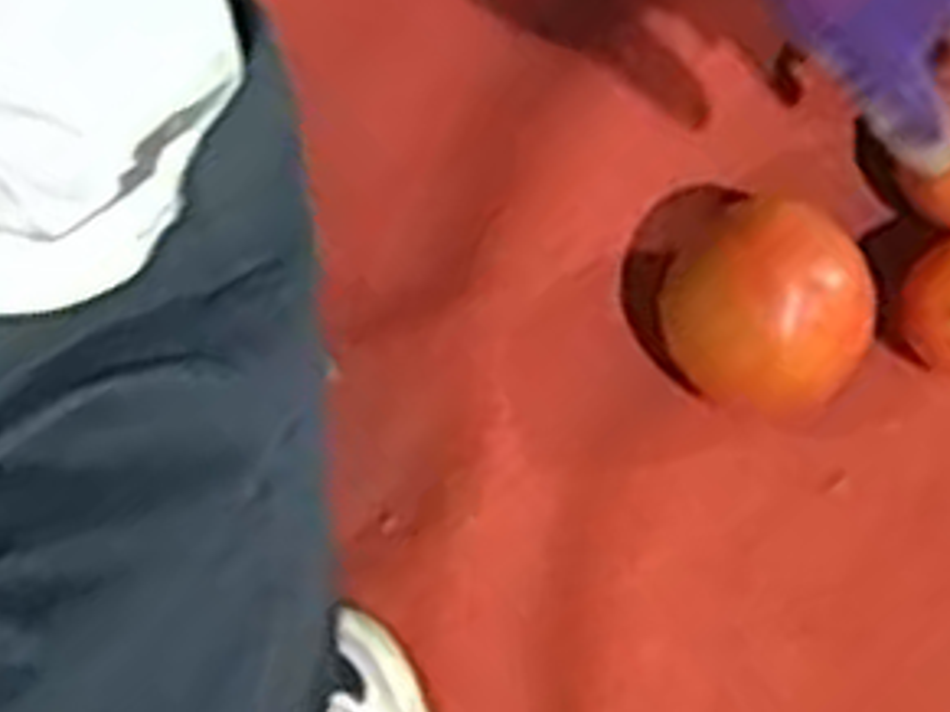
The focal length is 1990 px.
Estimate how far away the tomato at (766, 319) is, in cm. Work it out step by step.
Opposite edges: (655, 305), (877, 305)
Real size: about 8.8 cm
Size in the image = 877 - 655 = 222 px
Distance = focal length * real size / size in the image = 1990 * 8.8 / 222 = 78.9 cm
